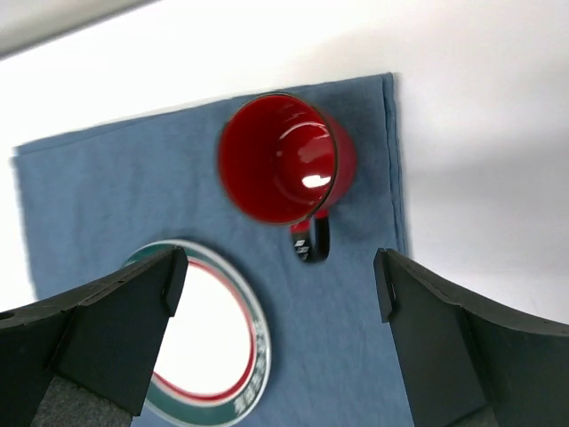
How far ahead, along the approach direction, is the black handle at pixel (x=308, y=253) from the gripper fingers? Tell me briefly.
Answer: Looks like 5.4 cm.
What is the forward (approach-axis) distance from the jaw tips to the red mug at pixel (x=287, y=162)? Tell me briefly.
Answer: 15.0 cm or so.
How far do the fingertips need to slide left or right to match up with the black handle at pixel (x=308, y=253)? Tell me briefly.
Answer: Just about 1.7 cm right.
